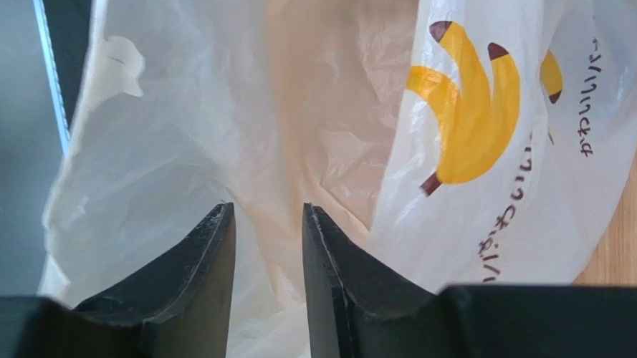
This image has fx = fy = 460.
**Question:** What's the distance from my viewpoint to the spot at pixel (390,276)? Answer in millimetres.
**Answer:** 90

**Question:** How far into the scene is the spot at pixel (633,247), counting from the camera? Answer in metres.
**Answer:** 0.349

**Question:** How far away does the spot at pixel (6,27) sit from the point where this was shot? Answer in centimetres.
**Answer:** 40.5

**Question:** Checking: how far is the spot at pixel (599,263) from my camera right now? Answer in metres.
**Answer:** 0.354

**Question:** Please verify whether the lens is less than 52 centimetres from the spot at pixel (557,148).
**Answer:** yes

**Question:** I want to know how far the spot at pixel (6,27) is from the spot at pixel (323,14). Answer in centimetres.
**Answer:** 30.9

